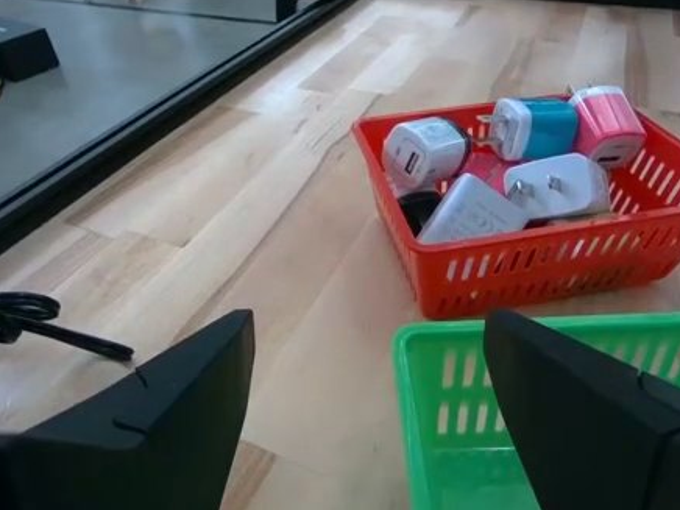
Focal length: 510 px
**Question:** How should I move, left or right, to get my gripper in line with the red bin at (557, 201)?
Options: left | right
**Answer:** right

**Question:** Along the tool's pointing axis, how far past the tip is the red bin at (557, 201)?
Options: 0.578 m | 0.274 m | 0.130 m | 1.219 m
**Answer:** 0.130 m

